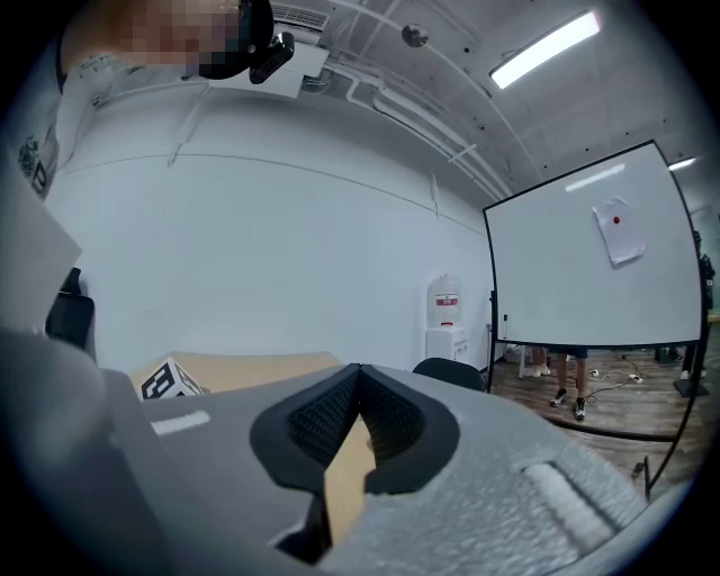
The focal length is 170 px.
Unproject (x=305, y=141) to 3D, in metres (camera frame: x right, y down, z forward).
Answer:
(-0.467, -1.183, 1.121)

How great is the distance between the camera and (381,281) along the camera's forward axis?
1296mm

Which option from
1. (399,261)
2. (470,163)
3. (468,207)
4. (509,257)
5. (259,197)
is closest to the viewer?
(509,257)

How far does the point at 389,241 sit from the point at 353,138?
42.63 inches

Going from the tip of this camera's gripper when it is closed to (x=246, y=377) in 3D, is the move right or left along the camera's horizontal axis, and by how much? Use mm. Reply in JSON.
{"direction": "left", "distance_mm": 478}

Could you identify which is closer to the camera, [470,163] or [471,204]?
[470,163]

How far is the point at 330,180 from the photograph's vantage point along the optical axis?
1188mm

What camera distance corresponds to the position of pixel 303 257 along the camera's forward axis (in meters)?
1.052

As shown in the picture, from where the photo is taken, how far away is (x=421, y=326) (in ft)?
4.697

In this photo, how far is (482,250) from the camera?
6.905 feet

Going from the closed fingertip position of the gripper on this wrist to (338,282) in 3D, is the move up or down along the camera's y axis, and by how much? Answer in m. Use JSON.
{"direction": "up", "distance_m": 0.063}

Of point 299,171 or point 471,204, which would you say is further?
point 471,204

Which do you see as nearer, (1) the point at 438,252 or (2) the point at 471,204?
(1) the point at 438,252

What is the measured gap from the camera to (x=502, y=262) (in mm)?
834

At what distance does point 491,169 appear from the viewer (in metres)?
1.512

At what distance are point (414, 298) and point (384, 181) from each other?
1100mm

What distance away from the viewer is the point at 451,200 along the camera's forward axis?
6.209 ft

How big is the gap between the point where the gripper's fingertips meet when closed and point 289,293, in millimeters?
990

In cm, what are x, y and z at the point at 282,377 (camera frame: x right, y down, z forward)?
(-33.8, 39.8, 63.6)

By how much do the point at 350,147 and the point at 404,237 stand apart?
972 millimetres

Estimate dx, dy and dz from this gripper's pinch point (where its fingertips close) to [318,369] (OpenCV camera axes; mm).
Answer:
(-200, 356, 646)

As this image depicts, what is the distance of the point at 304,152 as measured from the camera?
1111mm

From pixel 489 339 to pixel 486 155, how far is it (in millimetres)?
2596

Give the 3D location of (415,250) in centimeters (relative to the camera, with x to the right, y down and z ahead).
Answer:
(48.7, -31.0, 149.2)

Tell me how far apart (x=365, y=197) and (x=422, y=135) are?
0.912 metres

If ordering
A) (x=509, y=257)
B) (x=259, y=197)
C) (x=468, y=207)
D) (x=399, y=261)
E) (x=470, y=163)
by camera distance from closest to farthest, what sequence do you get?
(x=509, y=257)
(x=259, y=197)
(x=399, y=261)
(x=470, y=163)
(x=468, y=207)

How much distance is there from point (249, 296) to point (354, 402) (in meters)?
1.026
